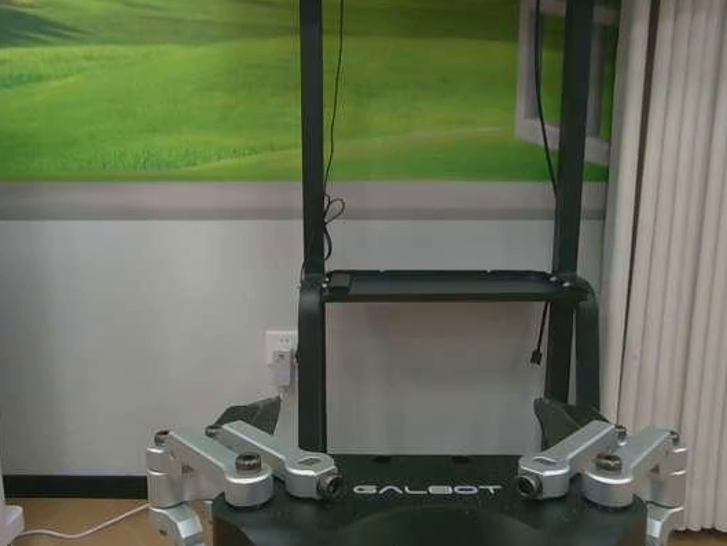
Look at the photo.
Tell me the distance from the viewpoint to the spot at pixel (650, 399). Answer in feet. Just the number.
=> 3.6
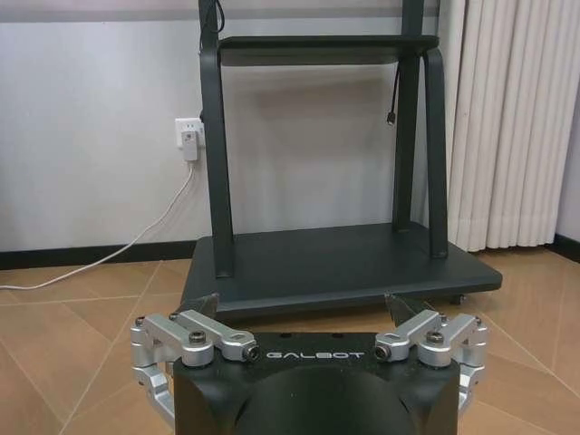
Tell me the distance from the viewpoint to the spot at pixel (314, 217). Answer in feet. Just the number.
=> 3.7
